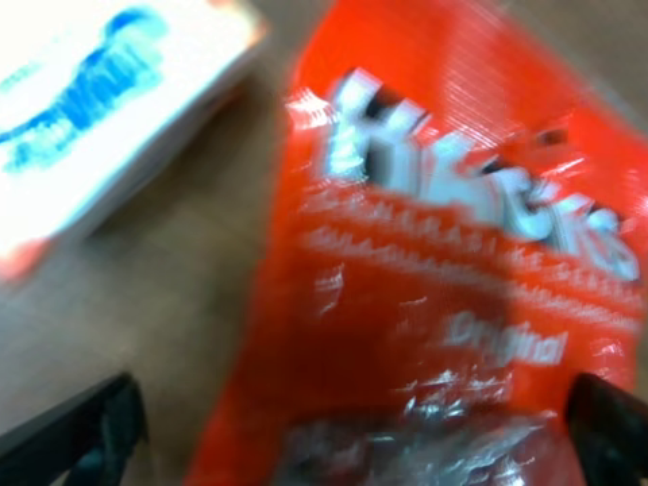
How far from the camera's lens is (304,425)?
7.3cm

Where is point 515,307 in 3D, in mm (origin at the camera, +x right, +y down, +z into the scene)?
(37, 13, 83)

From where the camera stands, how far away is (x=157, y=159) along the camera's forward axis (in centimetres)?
7.8

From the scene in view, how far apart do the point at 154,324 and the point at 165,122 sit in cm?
5.3

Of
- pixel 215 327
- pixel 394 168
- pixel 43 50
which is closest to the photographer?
pixel 43 50

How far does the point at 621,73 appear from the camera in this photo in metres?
0.114

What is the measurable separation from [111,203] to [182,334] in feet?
0.132

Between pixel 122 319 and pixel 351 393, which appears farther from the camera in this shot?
pixel 122 319

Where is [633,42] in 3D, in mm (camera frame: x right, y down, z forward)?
(84, -55, 113)

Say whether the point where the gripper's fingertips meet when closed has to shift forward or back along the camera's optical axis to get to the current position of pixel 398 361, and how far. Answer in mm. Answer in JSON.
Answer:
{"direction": "back", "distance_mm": 19}

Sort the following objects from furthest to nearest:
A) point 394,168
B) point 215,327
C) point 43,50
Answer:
point 215,327
point 394,168
point 43,50

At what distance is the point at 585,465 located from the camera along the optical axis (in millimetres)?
85

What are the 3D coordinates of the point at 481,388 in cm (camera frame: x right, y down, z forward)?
(3.0, 2.7, 8.0)

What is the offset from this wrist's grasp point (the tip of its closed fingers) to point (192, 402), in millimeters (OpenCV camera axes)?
(-37, 5, 12)

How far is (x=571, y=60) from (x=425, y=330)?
0.085 metres

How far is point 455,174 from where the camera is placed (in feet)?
0.273

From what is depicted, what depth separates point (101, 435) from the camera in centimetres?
8.6

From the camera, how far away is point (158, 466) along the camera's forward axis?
109 mm

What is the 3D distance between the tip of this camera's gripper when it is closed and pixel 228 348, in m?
0.031

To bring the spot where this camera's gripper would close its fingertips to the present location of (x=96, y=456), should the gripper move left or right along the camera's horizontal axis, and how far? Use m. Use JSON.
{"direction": "left", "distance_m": 0.049}

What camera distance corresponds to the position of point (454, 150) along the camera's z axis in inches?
3.35

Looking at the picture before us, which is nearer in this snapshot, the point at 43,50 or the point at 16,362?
the point at 43,50

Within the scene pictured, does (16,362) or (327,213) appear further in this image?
(16,362)

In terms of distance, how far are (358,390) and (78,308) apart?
6.2 centimetres

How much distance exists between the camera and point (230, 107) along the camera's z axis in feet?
0.303

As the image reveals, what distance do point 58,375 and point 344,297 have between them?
0.068 metres

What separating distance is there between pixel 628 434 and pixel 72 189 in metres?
0.096
